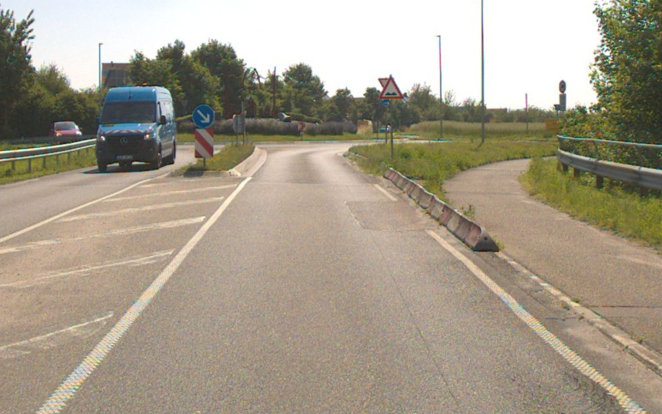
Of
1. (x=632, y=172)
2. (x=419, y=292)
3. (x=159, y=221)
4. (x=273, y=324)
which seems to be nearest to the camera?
(x=273, y=324)

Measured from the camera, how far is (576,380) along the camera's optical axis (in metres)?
6.80

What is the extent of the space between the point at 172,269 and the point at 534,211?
962 centimetres

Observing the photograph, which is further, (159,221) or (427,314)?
(159,221)

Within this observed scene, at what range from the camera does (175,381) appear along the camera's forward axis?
6645mm

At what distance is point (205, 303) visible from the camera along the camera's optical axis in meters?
9.43

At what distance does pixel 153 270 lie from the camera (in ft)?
37.0

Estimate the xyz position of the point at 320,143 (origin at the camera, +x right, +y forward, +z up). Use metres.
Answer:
(-0.65, 66.74, 3.61)

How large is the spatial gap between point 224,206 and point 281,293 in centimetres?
937

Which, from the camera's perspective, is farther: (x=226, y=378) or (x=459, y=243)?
(x=459, y=243)

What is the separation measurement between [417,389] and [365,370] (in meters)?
0.53

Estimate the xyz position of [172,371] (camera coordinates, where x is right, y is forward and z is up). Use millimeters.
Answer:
(-963, 6845, -950)

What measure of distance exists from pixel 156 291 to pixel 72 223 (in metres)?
6.90

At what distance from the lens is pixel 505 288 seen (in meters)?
10.2

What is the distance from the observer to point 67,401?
619 cm

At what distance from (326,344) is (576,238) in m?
7.80

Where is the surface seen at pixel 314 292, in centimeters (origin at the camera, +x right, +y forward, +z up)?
(-15, 999, -73)

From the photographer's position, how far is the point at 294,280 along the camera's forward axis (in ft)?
35.2

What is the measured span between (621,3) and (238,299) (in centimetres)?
2826

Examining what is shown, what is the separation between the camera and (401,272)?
1144 centimetres

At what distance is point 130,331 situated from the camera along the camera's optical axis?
8.22m

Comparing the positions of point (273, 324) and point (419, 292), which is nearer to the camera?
point (273, 324)

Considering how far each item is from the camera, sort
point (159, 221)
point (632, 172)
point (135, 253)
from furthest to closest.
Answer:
point (632, 172), point (159, 221), point (135, 253)
